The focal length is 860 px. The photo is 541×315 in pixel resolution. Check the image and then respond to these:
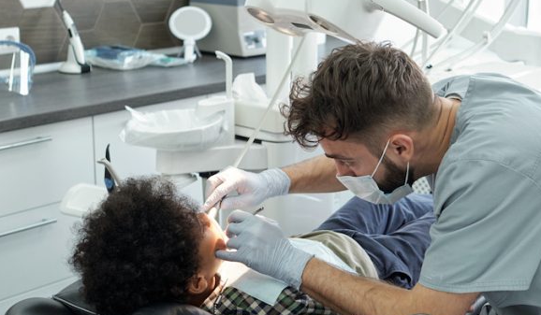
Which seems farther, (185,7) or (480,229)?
(185,7)

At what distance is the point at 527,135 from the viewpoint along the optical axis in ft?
4.44

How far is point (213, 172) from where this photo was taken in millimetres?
2091

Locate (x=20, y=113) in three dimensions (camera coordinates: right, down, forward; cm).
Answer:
(-68, -12, 238)

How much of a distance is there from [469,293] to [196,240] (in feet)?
1.62

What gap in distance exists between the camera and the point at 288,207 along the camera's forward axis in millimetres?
2227

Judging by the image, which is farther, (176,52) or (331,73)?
(176,52)

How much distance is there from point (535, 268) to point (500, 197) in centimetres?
13

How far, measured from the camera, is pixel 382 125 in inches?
57.4

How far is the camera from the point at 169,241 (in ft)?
4.91

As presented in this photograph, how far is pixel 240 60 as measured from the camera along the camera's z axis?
3.30 metres

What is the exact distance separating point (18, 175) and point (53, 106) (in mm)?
229

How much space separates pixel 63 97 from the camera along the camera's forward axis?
2.60 metres

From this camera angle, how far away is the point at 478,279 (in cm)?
133

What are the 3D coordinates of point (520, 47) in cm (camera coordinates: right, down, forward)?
(82, -36, 280)

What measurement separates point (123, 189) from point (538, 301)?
2.43 ft

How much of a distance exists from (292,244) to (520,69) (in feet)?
4.42

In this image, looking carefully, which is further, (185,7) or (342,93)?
(185,7)

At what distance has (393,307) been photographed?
1.40 metres

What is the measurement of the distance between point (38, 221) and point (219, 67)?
38.5 inches

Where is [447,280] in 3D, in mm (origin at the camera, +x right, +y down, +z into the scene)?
(276, 193, 1338)
